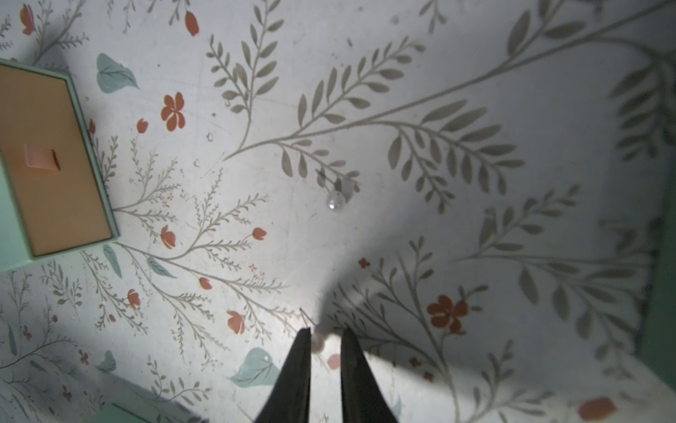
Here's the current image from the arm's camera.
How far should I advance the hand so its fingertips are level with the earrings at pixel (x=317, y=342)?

Close to 0.6 cm.

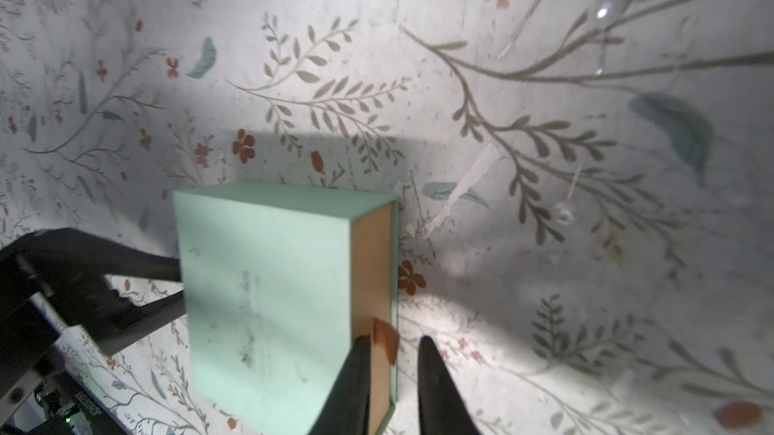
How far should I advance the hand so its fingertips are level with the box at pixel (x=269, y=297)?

Close to 1.3 cm.

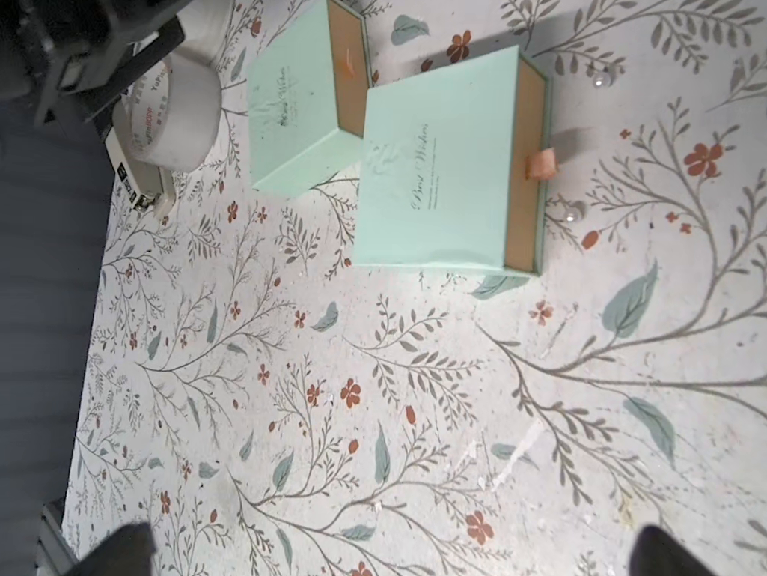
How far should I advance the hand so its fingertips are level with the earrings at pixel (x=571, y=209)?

Close to 15.0 cm.

